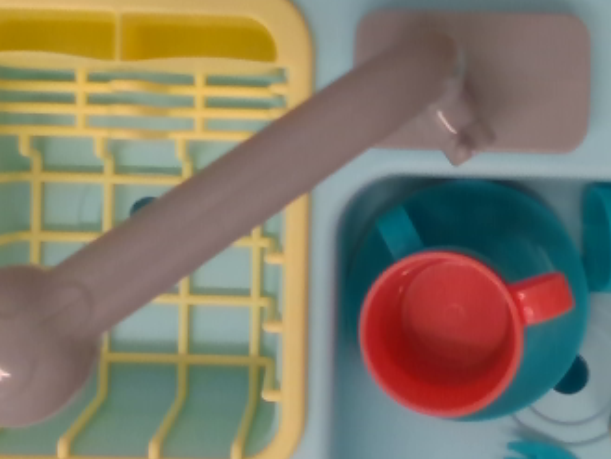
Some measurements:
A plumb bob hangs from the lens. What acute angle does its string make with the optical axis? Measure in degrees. 6
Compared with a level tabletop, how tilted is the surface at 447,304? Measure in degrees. 24
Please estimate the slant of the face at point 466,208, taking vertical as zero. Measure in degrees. 79
